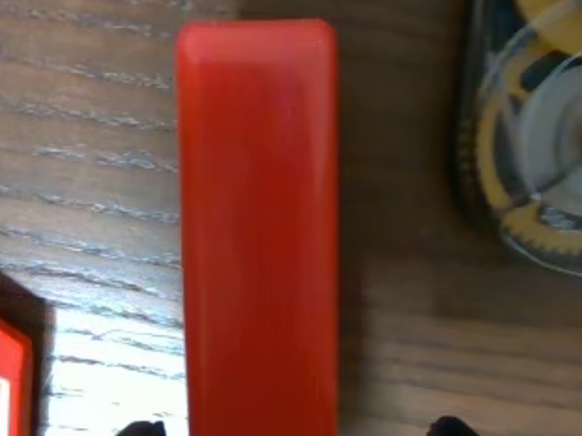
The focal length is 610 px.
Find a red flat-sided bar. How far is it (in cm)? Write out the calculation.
Position in the image: (257, 68)
Edge pixels: (185, 302), (335, 301)
Apparent size = √((335 - 185)² + (302 - 301)²) = 150 px
True size ≈ 2.2 cm
Distance from the camera = focal length · true size / apparent size = 610 · 2.2 / 150 = 8.9 cm
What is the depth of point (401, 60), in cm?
10.9
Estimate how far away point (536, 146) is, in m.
0.103
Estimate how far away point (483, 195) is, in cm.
10.6
